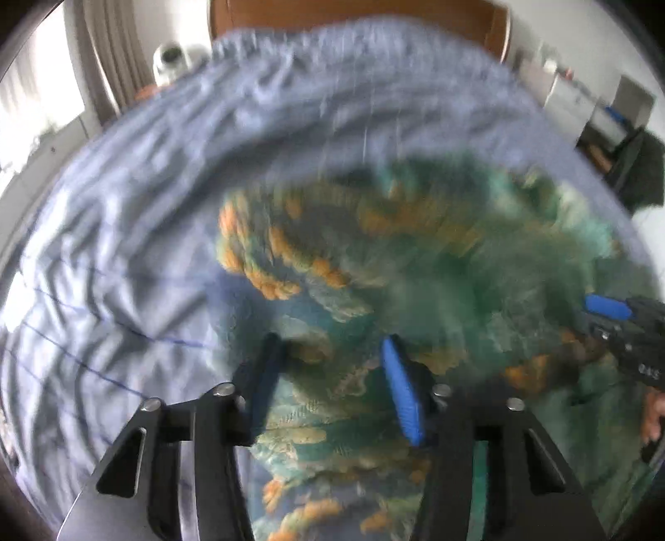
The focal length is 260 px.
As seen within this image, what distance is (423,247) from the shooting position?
0.543 feet

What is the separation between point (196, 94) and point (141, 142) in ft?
0.853

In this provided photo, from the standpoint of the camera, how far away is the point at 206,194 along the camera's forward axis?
22.9 cm

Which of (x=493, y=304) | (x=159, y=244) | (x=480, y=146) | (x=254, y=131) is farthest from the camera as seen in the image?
(x=480, y=146)

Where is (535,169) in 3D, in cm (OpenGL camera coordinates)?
(31.2, 16.1, -27.0)

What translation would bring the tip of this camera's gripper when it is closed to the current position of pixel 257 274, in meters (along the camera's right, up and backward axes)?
(-0.044, 0.035, -0.019)

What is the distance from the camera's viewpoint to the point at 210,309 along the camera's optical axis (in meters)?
0.166

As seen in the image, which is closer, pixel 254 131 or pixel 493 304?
pixel 493 304

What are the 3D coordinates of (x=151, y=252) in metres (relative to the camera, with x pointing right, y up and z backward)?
(-0.163, 0.020, -0.191)

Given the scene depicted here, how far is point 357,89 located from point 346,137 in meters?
0.252

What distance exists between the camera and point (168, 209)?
0.208m

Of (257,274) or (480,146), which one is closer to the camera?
(257,274)

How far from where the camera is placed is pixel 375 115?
329 millimetres

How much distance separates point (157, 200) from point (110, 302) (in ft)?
0.373

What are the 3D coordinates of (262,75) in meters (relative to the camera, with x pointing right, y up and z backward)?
(-0.186, 0.542, -0.523)

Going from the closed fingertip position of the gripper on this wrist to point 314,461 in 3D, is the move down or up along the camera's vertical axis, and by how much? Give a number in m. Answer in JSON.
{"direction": "down", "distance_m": 0.058}

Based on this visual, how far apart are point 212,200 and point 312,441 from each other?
0.226 meters

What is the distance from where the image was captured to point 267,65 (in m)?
0.610

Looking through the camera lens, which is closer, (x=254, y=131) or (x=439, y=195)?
(x=439, y=195)

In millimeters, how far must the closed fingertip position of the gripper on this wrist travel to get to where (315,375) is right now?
19

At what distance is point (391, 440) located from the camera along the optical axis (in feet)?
0.346

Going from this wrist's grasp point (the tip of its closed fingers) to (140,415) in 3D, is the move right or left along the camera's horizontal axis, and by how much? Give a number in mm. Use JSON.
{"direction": "left", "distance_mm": 61}

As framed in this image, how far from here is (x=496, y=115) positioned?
453 millimetres

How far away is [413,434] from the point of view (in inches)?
2.59

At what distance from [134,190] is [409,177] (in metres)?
0.288

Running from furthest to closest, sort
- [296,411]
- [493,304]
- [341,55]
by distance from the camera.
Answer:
1. [341,55]
2. [493,304]
3. [296,411]

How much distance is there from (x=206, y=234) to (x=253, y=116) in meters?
0.255
